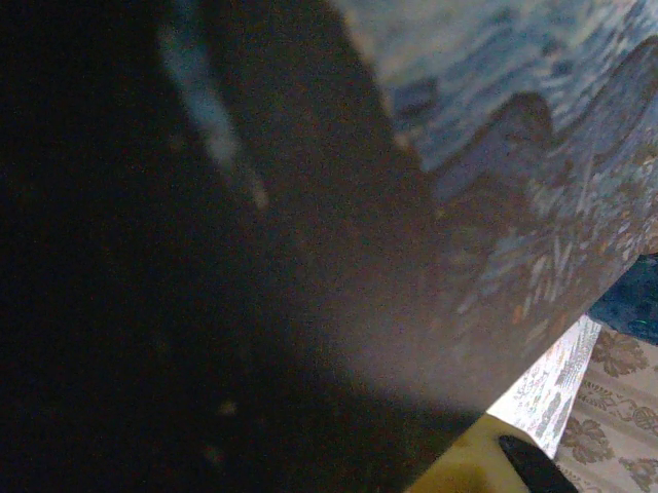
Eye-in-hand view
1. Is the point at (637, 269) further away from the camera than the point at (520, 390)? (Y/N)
Y
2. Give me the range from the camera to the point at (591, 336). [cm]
51.0
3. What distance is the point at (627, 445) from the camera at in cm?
54.6
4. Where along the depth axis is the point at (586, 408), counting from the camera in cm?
58.2
